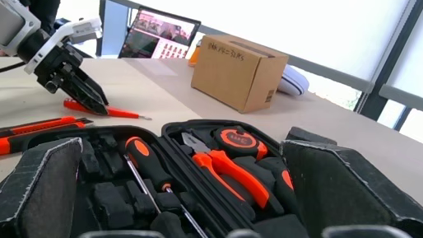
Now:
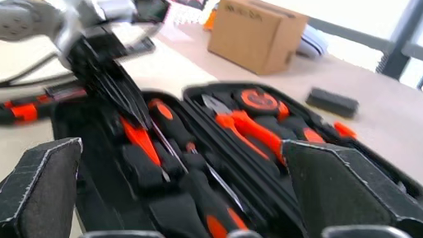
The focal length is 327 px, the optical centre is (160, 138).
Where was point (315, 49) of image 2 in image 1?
[296, 88]
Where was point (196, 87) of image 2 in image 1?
[176, 124]
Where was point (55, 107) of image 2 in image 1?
[29, 141]
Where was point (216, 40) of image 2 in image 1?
[198, 77]
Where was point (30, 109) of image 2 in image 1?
[3, 143]
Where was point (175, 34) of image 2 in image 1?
[160, 68]
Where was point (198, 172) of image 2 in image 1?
[171, 214]
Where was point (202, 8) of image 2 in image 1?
[188, 44]
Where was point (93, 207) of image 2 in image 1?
out of view
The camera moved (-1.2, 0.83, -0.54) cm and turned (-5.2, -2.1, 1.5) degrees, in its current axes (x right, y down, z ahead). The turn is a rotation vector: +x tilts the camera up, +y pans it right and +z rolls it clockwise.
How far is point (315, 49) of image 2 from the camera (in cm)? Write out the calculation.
Same point in image 1: (296, 88)
Lens distortion: small
Corrected for the turn = (296, 88) rotated by (5.2, 2.1, -1.5) degrees = (311, 52)
Parallax in x = 311 - 315 = -4 px, too small to triangulate
Depth by eye ~ 67.1 cm
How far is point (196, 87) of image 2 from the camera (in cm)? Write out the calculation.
Same point in image 1: (176, 124)
Lens distortion: small
Corrected for the turn = (176, 124) rotated by (5.2, 2.1, -1.5) degrees = (187, 93)
Parallax in x = 187 - 196 = -9 px, too small to triangulate
Depth by eye ~ 40.7 cm
